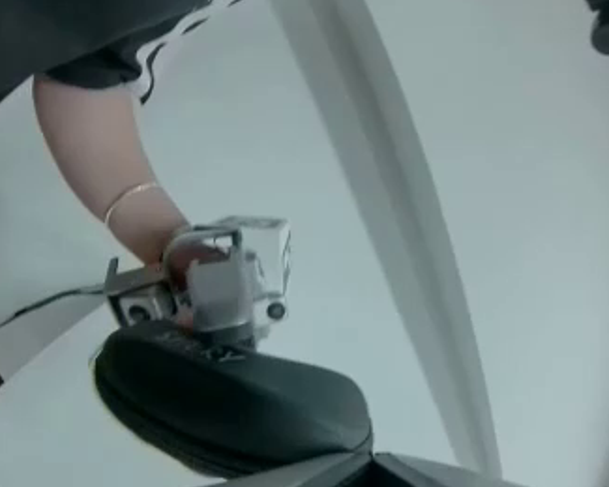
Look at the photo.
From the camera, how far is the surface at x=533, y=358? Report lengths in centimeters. Estimated at 74.8 cm.
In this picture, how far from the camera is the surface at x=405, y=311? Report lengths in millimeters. Roughly 824 mm from the viewpoint.
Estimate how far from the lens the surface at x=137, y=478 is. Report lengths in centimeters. 71.7 cm from the camera.
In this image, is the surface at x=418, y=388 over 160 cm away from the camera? No.
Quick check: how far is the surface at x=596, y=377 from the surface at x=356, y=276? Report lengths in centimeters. The distance is about 145.5 cm.
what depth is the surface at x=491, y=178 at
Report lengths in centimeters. Maybe 65.1 cm.
